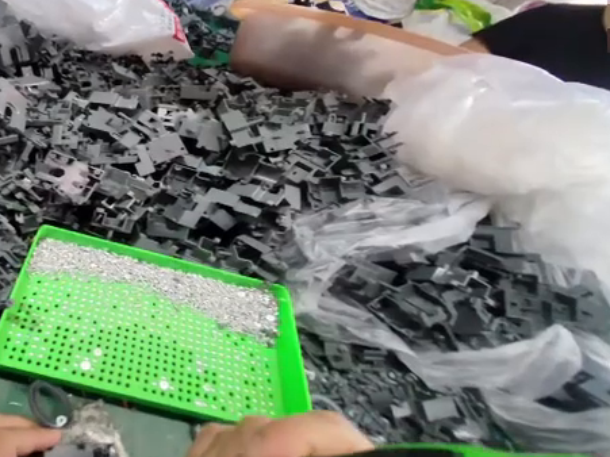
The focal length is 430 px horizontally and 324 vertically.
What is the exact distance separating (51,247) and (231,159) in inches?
8.42

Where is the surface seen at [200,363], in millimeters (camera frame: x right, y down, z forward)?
(-84, 148, 399)

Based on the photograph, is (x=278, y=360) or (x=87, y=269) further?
(x=278, y=360)

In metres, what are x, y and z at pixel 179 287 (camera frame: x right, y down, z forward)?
(-0.108, 0.078, 0.423)

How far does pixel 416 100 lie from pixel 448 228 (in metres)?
0.187

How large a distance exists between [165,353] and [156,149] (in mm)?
232

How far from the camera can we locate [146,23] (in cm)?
57.5

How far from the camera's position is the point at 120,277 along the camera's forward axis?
391mm

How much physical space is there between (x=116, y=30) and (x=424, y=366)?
0.629 metres

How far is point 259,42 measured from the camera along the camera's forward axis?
611mm

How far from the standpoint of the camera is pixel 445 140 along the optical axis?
557 millimetres

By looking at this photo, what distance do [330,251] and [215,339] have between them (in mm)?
150

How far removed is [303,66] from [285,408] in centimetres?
51.6

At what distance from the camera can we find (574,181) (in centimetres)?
55.0

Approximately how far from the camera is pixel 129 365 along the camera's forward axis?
1.169ft

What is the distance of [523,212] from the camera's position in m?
0.609

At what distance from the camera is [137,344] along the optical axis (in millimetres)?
371

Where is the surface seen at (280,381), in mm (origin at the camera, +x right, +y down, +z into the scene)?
(-27, 166, 439)

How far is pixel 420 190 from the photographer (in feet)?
1.800
